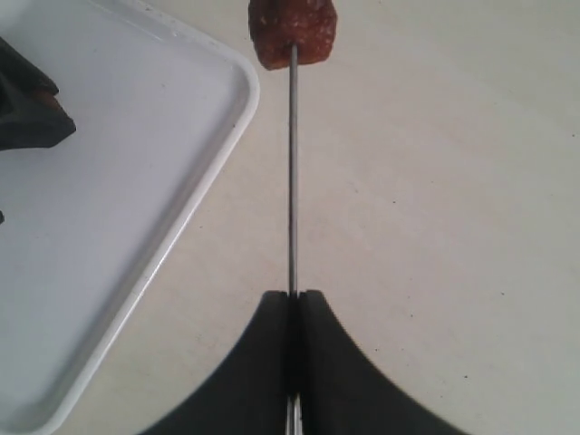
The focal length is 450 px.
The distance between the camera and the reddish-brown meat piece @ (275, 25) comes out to 115 millimetres.
